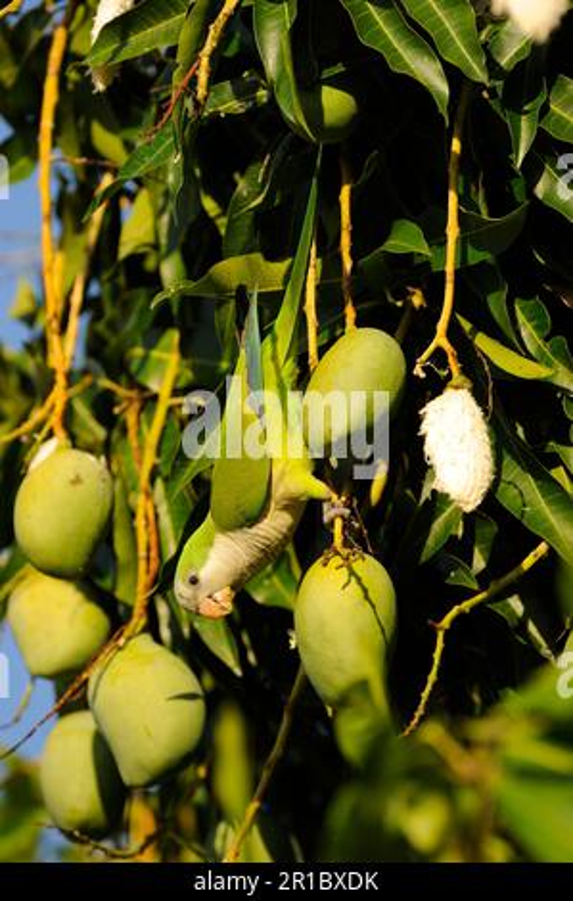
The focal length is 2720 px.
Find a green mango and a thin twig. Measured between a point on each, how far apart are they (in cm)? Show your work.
Green mango: at (345, 627), depth ~ 155.3 cm
Thin twig: at (46, 217), depth ~ 195.5 cm
Gap in the image plane ~ 33.8 cm
Depth gap = 195.5 - 155.3 = 40.2 cm
Straight-line distance = sqrt(gap in the image plane**2 + depth gap**2) = sqrt(33.8**2 + 40.2**2) = 52.5 cm
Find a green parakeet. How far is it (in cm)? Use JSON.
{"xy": [252, 476], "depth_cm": 158.4}
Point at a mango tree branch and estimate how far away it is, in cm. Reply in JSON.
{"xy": [148, 501], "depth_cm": 191.3}
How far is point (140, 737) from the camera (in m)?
1.81
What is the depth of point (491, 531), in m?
1.70
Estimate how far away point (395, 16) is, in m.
1.64
